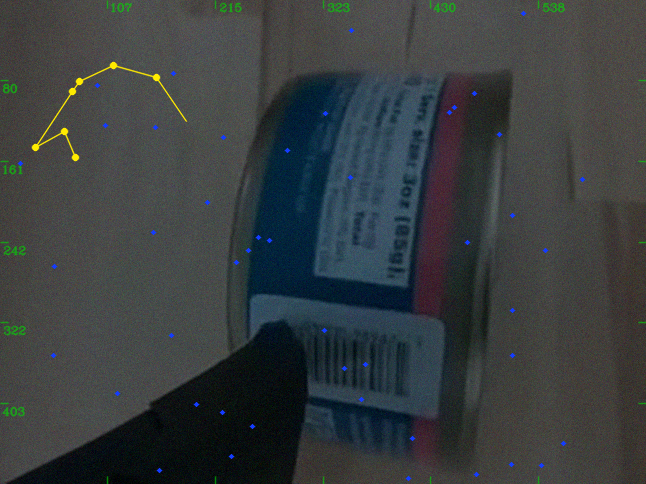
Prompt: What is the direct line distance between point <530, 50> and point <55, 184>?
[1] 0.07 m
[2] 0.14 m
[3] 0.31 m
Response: 2

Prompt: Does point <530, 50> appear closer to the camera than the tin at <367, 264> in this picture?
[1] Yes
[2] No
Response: 2

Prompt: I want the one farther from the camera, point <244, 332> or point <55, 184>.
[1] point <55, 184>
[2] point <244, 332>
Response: 1

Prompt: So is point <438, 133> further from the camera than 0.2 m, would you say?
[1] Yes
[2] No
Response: 2

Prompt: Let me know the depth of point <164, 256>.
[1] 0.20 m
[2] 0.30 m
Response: 1

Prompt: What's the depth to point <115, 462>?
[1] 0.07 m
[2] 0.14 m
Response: 1

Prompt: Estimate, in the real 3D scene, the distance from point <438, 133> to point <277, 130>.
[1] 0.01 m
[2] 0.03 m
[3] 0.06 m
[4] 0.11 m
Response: 2

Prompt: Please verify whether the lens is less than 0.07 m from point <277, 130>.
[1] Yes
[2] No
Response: 2

